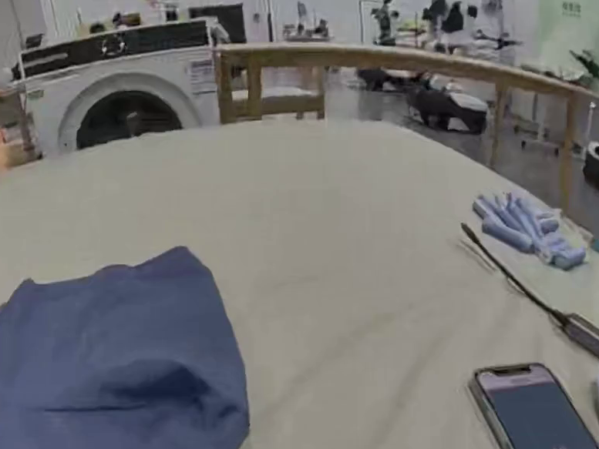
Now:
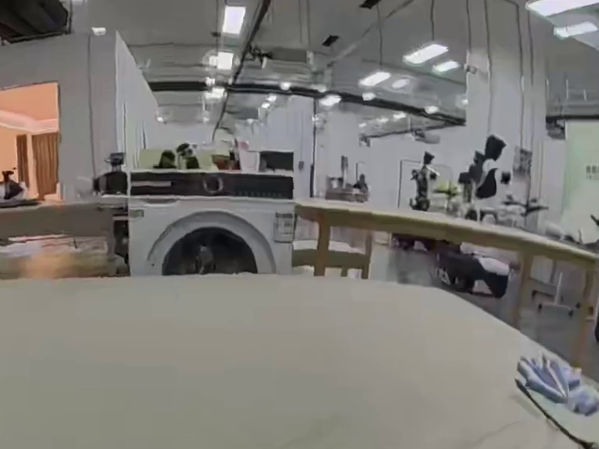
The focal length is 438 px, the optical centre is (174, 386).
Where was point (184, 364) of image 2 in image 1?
[19, 263]
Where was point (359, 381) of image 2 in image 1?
[235, 246]
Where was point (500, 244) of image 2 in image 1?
[472, 75]
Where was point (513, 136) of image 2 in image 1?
out of view
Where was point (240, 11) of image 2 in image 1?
out of view
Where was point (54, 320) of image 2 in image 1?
out of view
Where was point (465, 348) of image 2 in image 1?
[403, 187]
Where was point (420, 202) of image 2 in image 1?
[384, 41]
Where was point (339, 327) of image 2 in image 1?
[237, 178]
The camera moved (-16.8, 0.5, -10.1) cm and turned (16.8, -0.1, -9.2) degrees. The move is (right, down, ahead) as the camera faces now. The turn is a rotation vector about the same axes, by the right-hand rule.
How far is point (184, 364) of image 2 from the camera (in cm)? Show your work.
Same point in image 1: (19, 263)
Lens distortion: too large to triangulate
Depth ≈ 57.3 cm
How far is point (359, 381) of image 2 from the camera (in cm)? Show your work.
Same point in image 1: (235, 246)
Lens distortion: too large to triangulate
Depth ≈ 53.6 cm
